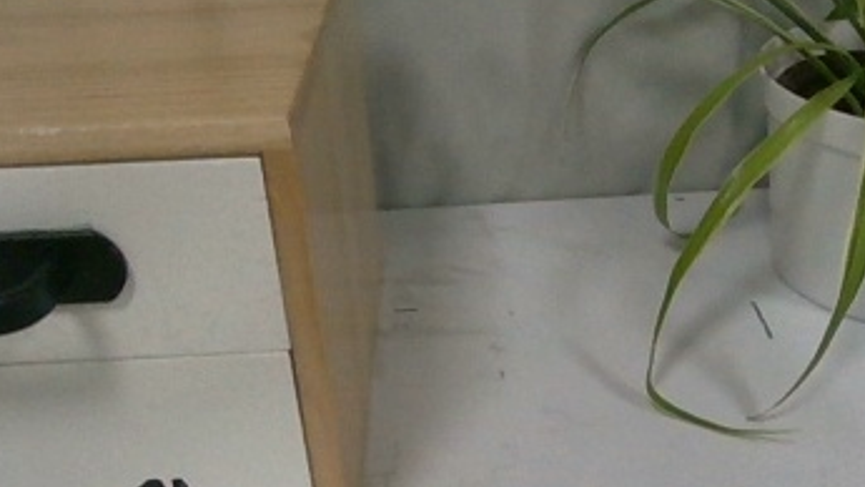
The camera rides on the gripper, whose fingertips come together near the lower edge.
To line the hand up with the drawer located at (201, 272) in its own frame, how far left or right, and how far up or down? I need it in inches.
left 4.0 in, down 4.3 in
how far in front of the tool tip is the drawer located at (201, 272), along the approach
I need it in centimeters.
22.6 cm
